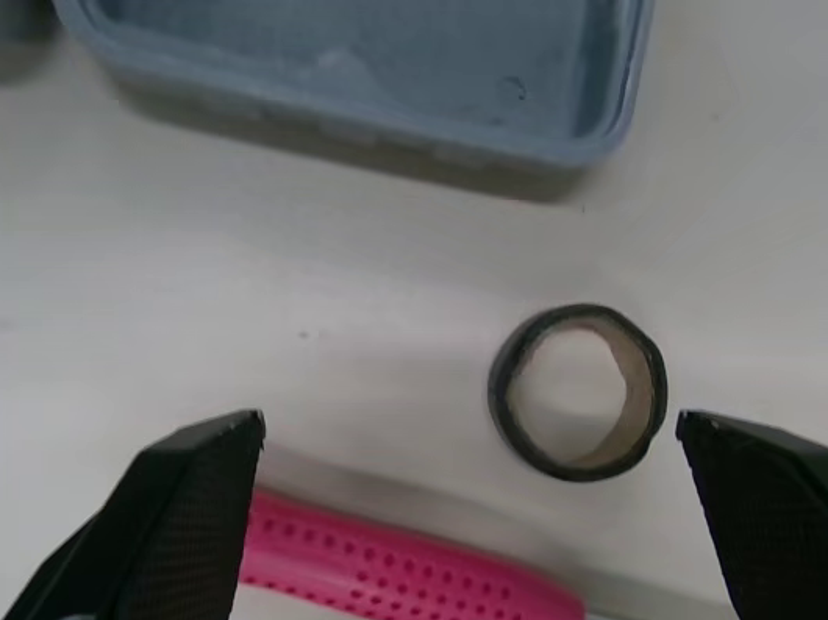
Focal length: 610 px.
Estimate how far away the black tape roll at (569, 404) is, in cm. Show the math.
Actual size ≈ 3.9 cm
Opposite edges: (526, 459), (633, 325)
Apparent size = √((633 − 526)² + (459 − 325)²) = 171 px
Depth = focal length × actual size ÷ apparent size = 610 × 3.9 ÷ 171 = 13.9 cm
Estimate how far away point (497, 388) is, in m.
0.135
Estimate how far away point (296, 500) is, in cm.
13.1
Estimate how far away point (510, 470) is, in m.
0.138
